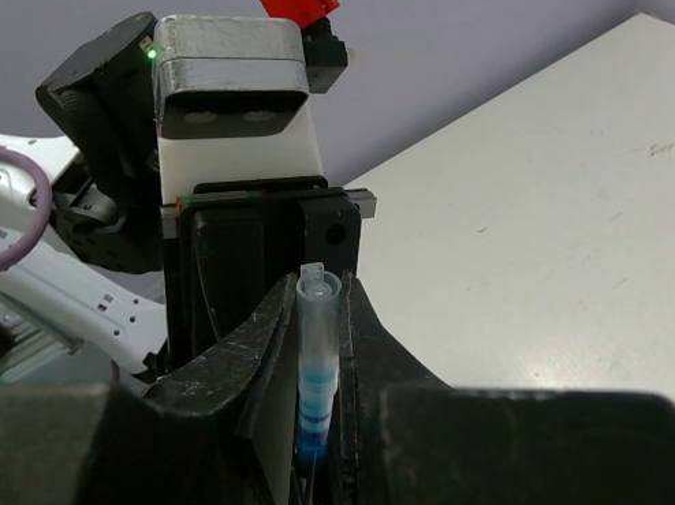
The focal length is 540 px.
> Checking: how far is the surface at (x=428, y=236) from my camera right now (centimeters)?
67.5
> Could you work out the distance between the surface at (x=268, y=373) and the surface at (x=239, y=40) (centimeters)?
10.0
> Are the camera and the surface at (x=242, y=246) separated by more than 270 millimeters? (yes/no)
No.
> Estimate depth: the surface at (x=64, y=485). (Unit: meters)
0.032
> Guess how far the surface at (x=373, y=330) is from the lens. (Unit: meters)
0.104
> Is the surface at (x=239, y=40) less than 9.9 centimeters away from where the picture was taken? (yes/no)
No.
